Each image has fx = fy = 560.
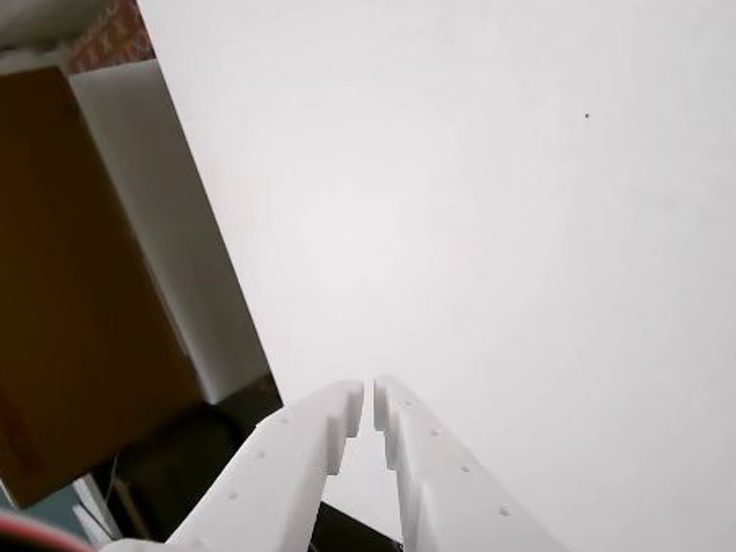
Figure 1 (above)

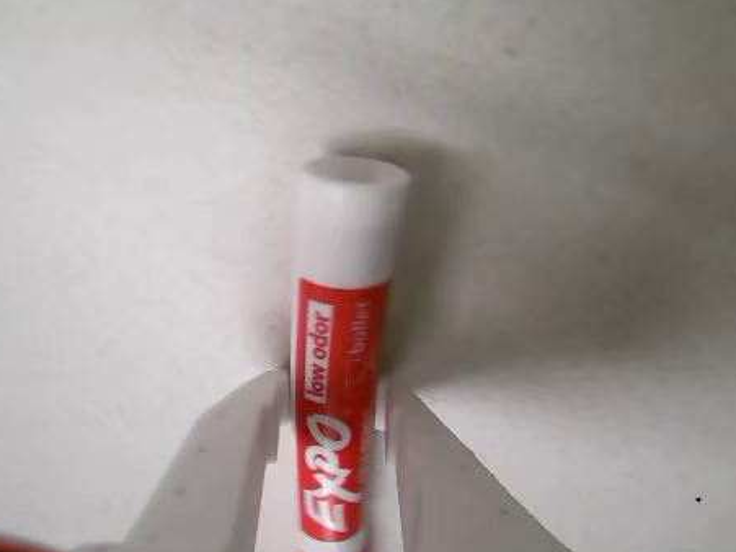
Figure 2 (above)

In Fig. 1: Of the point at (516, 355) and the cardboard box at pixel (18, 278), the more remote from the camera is the cardboard box at pixel (18, 278).
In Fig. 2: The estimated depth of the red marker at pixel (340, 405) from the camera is 120 mm.
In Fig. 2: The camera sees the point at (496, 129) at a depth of 106 mm.
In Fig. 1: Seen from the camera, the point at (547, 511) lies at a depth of 297 mm.
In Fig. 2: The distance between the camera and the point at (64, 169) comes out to 109 mm.
